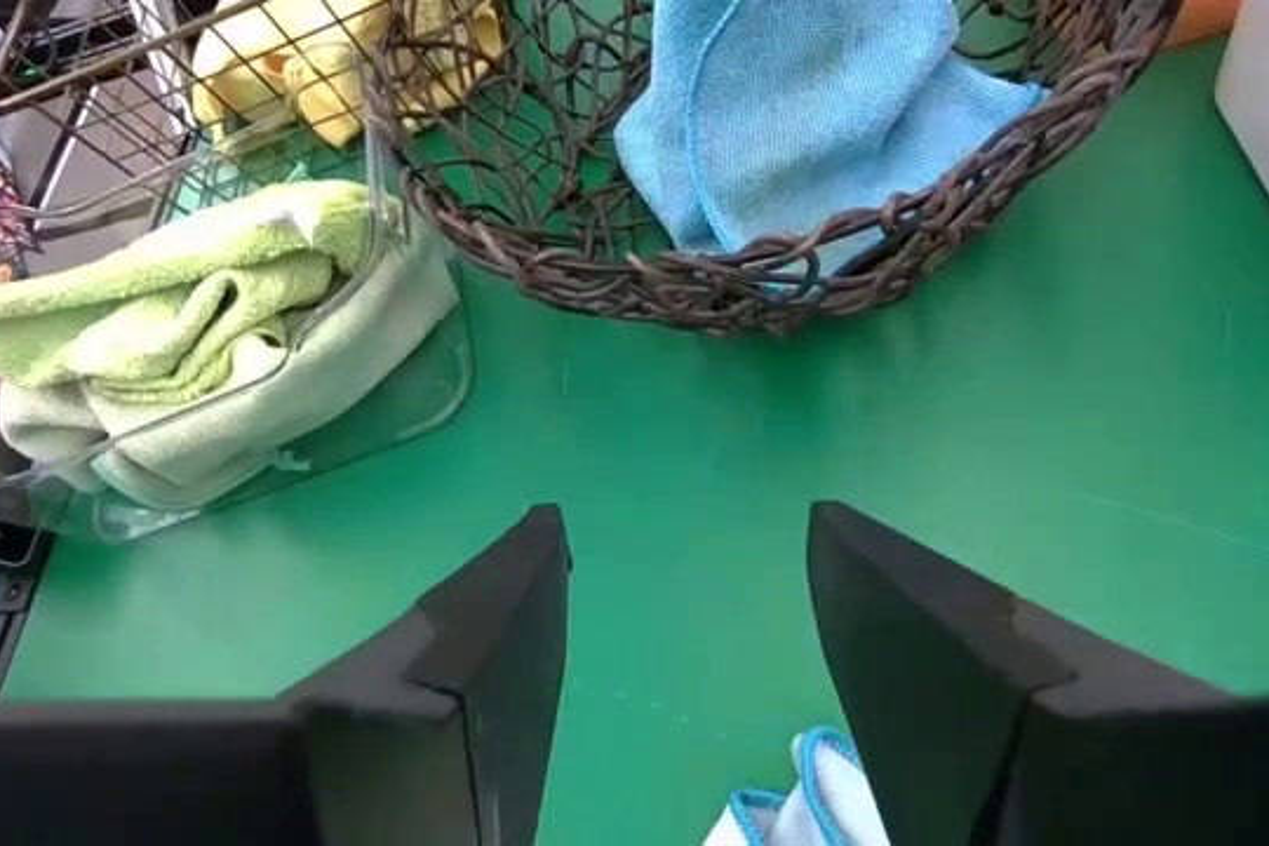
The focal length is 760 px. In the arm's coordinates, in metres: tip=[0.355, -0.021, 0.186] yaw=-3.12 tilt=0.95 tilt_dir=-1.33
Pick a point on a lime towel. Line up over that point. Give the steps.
Lime towel: pixel (135, 320)
Spot straight below the gripper: (793, 739)
Offset right in the picture ≈ -0.251 m
Offset up in the picture ≈ 0.168 m
Picture right, in the arm's axes = (cos(yaw), sin(yaw)) = (cos(-3.12), sin(-3.12)) = (-1.000, -0.022)
Picture up, in the arm's axes = (-sin(yaw), cos(yaw)) = (0.022, -1.000)
Move = offset right × picture right + offset up × picture up = -0.251 × (-1.000, -0.022) + 0.168 × (0.022, -1.000) = (0.255, -0.162) m
New position = tip + move = (0.355, -0.021) + (0.255, -0.162) = (0.610, -0.183) m
Length of the move = √(0.255² + (-0.162)²) = 0.302 m
Lined up already (within 0.02 m)? 0.302 ≥ 0.02, so no
